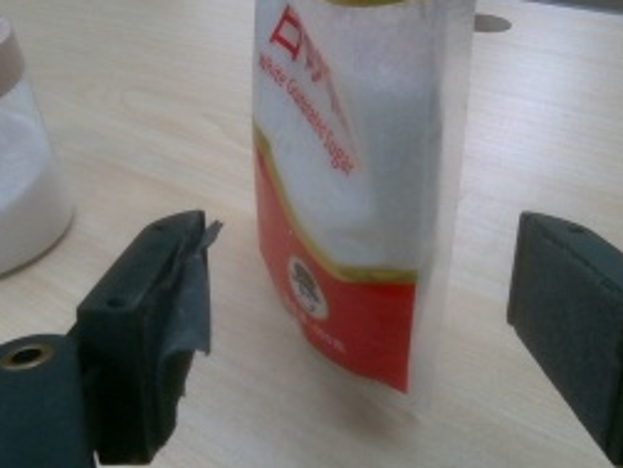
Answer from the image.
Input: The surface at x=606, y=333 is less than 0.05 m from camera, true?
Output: No
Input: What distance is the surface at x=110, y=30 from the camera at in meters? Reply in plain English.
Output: Somewhere near 0.455 m.
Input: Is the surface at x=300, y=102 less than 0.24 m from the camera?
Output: Yes
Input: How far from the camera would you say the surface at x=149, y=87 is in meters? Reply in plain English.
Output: 0.372 m from the camera.
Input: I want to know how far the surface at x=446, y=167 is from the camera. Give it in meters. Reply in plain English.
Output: About 0.118 m from the camera.
